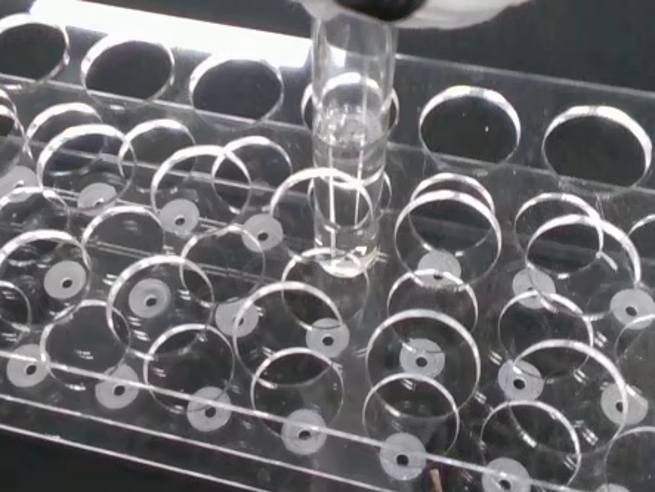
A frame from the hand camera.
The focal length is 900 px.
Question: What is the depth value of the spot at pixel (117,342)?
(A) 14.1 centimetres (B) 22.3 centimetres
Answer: B

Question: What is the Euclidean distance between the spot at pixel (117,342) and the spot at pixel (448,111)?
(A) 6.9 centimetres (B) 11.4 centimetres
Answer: B

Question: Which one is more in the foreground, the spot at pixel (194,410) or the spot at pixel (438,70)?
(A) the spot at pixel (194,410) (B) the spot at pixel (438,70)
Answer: B

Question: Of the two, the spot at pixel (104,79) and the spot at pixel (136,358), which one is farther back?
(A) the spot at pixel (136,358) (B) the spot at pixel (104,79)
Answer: B

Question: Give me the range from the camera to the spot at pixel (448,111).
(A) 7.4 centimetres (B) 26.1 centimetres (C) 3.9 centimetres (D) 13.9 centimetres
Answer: B

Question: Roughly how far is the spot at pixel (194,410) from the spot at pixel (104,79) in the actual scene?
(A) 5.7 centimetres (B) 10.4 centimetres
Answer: B

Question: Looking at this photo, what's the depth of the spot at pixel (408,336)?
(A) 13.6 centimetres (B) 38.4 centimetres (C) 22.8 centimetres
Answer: C

